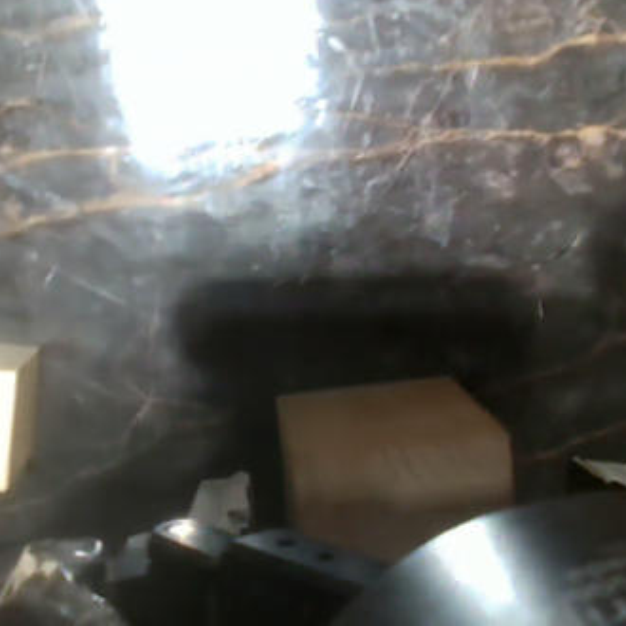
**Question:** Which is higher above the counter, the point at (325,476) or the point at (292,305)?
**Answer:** The point at (325,476) is higher.

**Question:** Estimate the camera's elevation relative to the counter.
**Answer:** The camera is at 230 millimeters.

